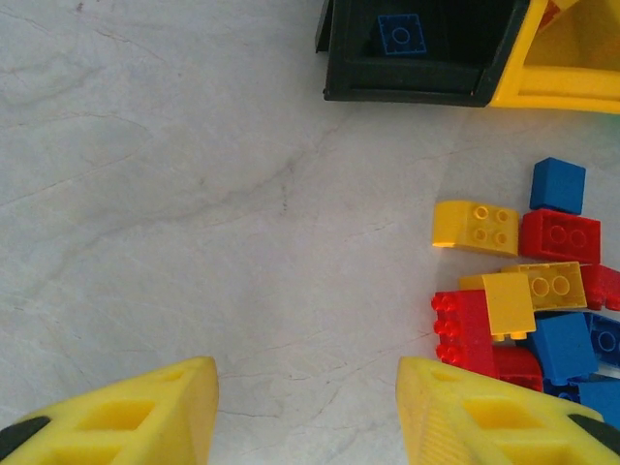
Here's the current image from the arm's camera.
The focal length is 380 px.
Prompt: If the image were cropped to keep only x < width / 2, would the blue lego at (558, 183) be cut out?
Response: yes

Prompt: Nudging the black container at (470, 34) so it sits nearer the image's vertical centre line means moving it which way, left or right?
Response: left

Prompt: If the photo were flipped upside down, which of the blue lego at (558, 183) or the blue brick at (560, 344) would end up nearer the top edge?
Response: the blue brick

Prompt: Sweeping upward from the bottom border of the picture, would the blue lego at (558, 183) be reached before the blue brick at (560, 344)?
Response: no

